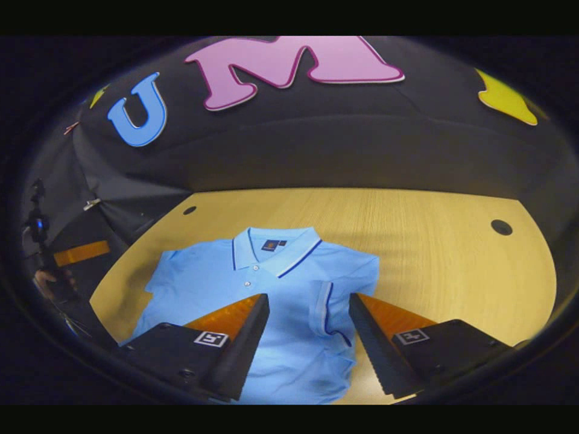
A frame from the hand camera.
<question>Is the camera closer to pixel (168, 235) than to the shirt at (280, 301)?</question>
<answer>nope</answer>
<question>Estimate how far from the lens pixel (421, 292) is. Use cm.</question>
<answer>21.0 centimeters</answer>
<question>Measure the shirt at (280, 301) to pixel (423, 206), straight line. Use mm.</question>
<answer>370 millimeters</answer>
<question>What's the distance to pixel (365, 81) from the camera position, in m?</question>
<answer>0.233 meters</answer>
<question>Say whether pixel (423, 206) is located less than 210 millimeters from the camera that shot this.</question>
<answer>nope</answer>
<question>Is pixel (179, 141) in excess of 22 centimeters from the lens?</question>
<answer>yep</answer>
